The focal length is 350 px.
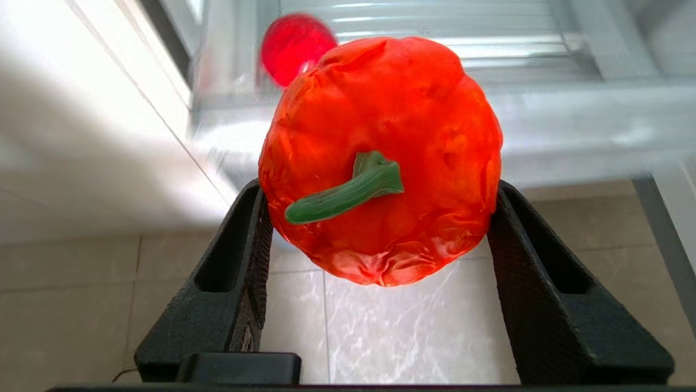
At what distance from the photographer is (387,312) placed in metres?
1.105

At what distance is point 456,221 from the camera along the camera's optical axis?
9.2cm

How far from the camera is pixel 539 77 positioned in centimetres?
43.5

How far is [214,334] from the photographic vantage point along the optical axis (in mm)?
65

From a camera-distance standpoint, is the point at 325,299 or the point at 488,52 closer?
the point at 488,52

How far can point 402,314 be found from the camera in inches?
43.30

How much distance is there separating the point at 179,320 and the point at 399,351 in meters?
1.105

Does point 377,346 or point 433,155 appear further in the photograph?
point 377,346

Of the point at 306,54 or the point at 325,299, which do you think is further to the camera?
the point at 325,299

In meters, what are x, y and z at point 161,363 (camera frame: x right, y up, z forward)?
(-0.032, -0.028, 0.059)

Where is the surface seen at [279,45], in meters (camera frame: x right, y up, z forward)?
(-0.068, 0.148, 0.349)

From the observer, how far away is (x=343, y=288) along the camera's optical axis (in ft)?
3.744

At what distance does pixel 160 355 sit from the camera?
0.060 meters

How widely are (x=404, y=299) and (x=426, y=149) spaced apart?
1094mm

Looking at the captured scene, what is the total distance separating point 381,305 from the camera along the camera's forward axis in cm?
111.4

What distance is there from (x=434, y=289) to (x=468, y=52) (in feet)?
2.735

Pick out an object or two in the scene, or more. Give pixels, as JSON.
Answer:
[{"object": "orange-red pepper", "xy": [381, 157]}, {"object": "tiled floor", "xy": [69, 305]}, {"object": "green stem", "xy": [348, 190]}]

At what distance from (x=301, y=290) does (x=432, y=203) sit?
111.3 centimetres
